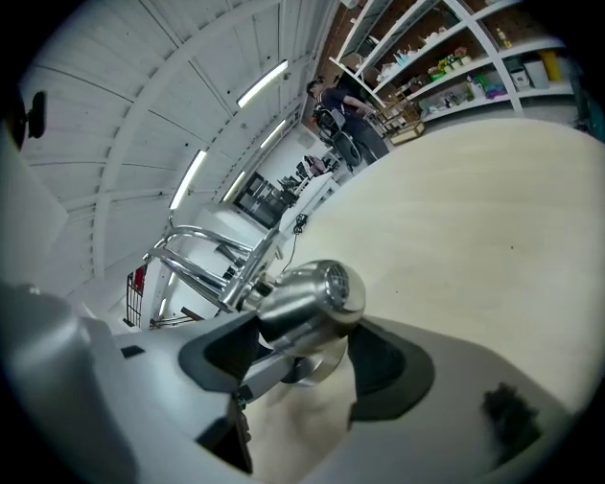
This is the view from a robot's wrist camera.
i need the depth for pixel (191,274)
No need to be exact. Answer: 14 cm
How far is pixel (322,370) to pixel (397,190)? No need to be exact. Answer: 33 cm
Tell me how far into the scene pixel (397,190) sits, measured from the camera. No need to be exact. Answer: 25 cm
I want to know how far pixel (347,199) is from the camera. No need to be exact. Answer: 44 cm
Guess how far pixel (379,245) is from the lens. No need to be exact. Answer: 21 cm
